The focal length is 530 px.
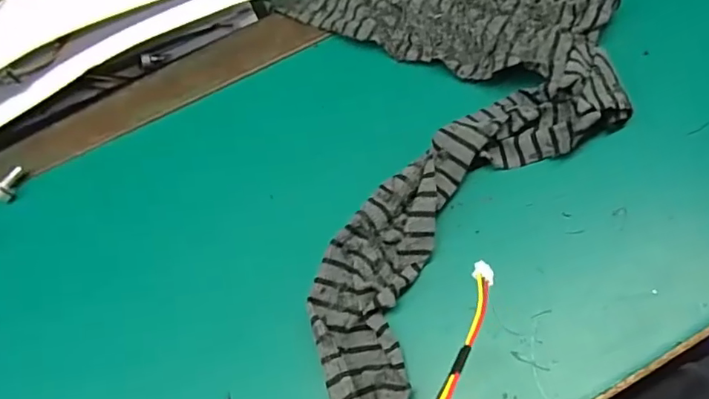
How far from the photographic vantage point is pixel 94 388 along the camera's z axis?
3.125 feet

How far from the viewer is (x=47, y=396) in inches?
34.95

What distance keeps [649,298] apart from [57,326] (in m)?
0.894

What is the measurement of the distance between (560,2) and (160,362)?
94.5cm

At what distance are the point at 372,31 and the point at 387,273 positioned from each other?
0.605 feet

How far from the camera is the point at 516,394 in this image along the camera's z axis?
26.2 centimetres

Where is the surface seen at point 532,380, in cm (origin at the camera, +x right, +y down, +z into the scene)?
(9.2, 9.2, 26.2)

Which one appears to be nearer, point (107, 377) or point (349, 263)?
point (349, 263)

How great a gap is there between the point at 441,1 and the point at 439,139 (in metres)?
0.124

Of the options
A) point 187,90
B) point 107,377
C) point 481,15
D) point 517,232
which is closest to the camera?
point 517,232

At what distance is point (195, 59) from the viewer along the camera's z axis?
42.6 cm

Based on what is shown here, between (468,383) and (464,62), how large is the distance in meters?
0.212

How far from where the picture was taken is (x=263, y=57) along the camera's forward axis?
0.411 meters

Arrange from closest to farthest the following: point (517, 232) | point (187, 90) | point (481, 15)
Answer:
point (517, 232) < point (481, 15) < point (187, 90)

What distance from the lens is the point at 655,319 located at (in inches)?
10.20

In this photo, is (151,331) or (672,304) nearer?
(672,304)

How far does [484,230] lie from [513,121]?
0.071 metres

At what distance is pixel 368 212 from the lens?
30.0 centimetres

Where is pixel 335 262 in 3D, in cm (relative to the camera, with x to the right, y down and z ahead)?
(-0.8, 3.4, 29.7)

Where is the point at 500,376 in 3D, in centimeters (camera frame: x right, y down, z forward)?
(7.7, 9.1, 26.8)

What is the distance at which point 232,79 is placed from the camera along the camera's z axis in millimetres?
404

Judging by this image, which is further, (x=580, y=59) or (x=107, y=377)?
(x=107, y=377)

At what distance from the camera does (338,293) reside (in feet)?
0.968
